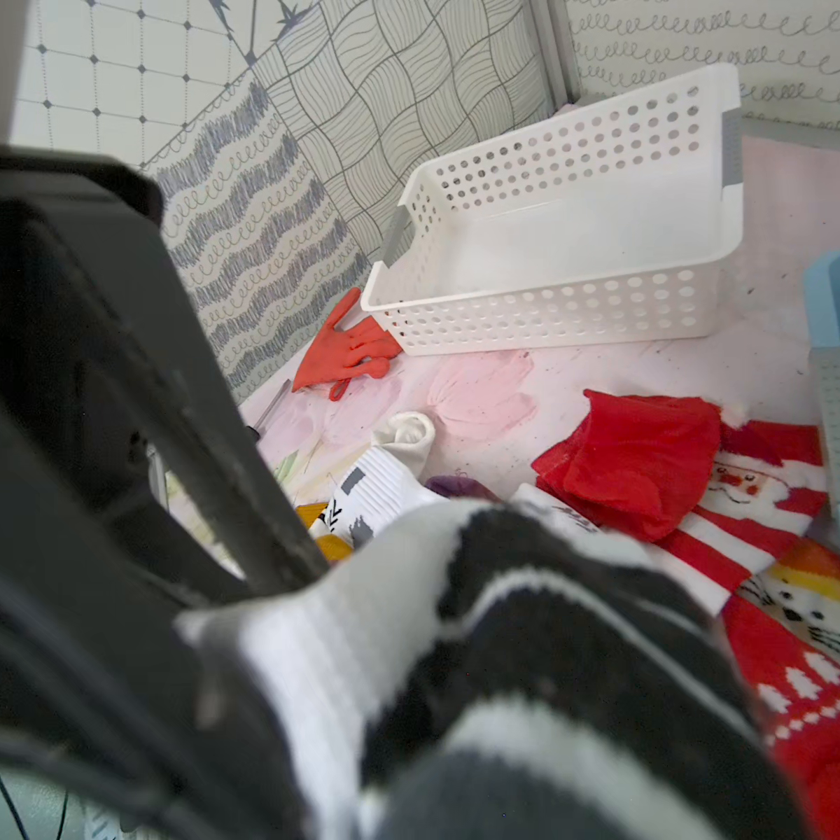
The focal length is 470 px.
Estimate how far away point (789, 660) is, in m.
0.23
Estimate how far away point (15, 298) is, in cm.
7.5
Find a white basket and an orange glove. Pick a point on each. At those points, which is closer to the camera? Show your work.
White basket: pixel (572, 319), depth ≈ 37.9 cm
Orange glove: pixel (346, 348), depth ≈ 54.5 cm
Comparison: 37.9 < 54.5
Answer: white basket
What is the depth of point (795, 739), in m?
0.22
